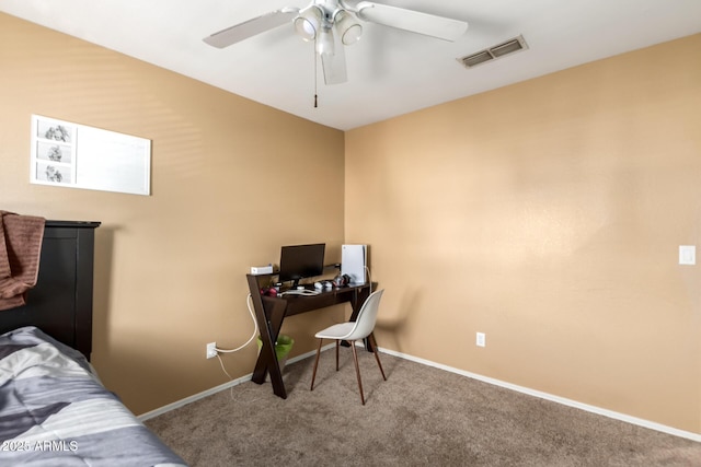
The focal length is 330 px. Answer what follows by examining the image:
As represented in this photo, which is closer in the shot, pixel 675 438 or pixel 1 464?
pixel 1 464

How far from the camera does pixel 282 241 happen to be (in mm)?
3145

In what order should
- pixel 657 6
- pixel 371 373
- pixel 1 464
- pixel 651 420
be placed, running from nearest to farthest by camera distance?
1. pixel 1 464
2. pixel 657 6
3. pixel 651 420
4. pixel 371 373

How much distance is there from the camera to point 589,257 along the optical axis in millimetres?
2330

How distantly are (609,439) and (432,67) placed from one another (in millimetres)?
2672

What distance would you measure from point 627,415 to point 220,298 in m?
2.99

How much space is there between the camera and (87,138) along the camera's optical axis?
202 centimetres

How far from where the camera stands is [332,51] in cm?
160

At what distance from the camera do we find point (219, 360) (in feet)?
8.68

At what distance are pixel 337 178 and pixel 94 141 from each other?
2237 mm

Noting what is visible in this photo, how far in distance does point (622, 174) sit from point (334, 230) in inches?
99.4

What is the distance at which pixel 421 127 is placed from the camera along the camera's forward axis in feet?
10.5

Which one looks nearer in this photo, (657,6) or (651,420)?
(657,6)

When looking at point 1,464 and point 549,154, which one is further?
point 549,154

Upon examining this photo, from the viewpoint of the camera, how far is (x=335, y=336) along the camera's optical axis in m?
2.54

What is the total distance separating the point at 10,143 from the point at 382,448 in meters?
2.68

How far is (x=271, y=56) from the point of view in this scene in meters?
2.21

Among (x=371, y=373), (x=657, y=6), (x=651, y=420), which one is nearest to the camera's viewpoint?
(x=657, y=6)

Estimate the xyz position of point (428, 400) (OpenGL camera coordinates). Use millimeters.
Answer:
(585, -1252, -2469)

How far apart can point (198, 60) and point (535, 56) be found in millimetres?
2288

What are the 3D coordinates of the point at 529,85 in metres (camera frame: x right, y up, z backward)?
(1.40, 1.16, -2.59)

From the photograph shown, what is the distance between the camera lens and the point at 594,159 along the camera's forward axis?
2314mm

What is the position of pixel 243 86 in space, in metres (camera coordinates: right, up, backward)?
(-0.86, 1.18, -2.65)
